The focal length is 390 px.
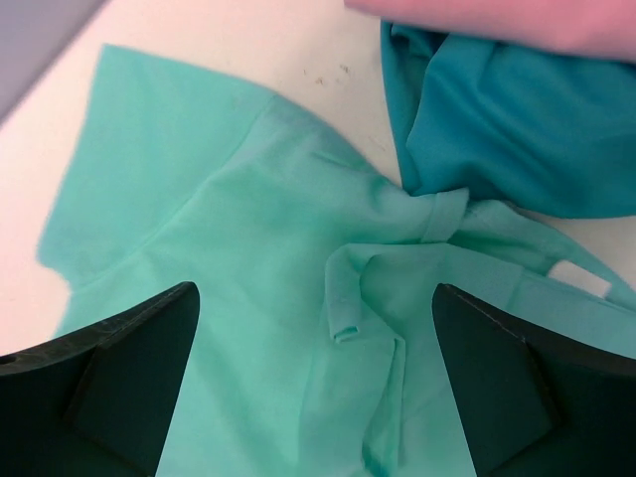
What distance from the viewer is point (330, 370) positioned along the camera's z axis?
0.221 metres

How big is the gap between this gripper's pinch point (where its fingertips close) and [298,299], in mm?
82

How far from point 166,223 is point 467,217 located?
0.599 ft

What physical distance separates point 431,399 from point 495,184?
0.117 metres

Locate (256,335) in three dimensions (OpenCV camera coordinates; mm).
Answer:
(-35, 58, 233)

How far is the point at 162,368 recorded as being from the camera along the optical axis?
0.116m

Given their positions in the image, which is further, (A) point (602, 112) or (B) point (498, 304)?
(B) point (498, 304)

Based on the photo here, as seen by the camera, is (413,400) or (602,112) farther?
(413,400)

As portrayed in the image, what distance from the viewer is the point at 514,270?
20.0 cm

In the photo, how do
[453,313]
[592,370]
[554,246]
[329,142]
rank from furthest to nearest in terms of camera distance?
[329,142] → [554,246] → [453,313] → [592,370]

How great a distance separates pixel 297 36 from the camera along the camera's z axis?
24.5 centimetres

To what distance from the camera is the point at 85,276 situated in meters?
0.264

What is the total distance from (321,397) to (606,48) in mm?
209

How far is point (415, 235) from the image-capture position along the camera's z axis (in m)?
0.199

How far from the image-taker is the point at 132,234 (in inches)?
10.18

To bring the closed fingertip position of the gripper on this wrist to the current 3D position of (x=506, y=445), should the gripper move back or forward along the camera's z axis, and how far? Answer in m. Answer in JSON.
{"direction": "back", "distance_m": 0.059}

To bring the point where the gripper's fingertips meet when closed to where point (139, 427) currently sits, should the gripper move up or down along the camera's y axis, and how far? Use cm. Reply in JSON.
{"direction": "down", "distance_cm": 3.1}

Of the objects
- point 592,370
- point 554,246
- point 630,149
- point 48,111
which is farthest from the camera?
point 48,111

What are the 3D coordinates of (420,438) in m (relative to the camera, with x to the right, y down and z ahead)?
(0.056, 0.108, 0.207)

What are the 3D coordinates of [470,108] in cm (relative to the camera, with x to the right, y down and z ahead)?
(7.1, -5.9, 17.7)

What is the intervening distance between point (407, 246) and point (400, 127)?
0.210 ft

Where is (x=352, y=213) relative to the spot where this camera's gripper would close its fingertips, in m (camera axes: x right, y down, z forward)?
(0.022, -0.032, 0.062)

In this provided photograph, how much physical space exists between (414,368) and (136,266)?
0.184 meters

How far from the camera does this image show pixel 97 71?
278mm

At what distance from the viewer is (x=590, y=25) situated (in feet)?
0.469

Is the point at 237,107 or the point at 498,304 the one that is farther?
the point at 237,107

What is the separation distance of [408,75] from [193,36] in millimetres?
153
